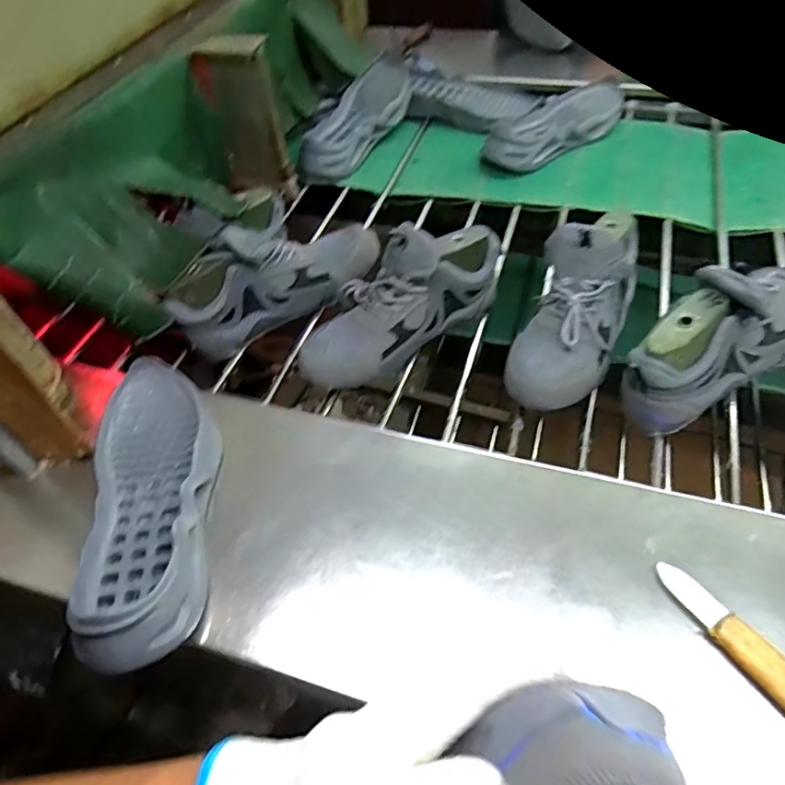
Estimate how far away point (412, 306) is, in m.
0.583
